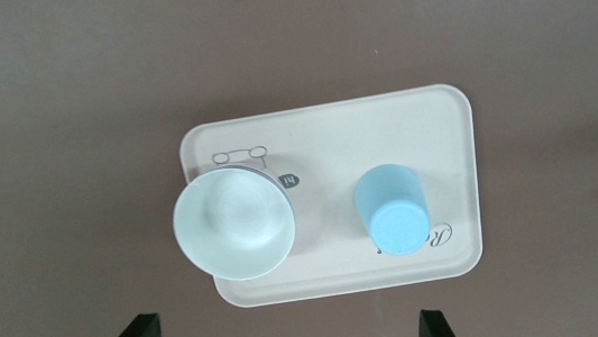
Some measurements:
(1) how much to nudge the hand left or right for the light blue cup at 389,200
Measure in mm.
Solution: Estimate: 73 mm right.
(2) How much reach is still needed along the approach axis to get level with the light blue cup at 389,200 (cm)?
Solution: 23.3 cm along the approach axis.
